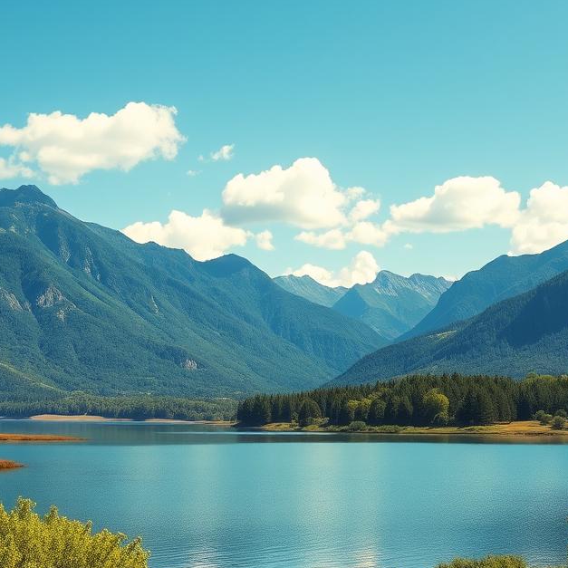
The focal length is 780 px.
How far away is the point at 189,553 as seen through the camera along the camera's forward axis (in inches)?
2207

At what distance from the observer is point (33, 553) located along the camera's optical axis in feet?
58.9

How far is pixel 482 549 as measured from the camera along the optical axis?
57.1 metres

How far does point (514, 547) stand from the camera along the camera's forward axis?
58080 millimetres

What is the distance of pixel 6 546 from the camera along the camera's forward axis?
17947mm

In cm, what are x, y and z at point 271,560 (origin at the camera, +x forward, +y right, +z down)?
(5518, -91, 1992)

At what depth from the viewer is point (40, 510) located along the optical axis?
2903 inches

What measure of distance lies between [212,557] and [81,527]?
37713 mm

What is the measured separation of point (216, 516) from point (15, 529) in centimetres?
5684

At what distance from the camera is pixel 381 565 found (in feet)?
173

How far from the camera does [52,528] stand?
18907mm

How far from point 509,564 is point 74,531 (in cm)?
2509

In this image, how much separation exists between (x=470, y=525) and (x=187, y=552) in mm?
26895

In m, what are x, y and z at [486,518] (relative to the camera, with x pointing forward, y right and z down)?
(72.54, 18.89, 22.00)

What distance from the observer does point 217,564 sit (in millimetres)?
52605

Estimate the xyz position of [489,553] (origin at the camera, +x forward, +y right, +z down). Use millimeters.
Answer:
(55501, 14765, 19357)
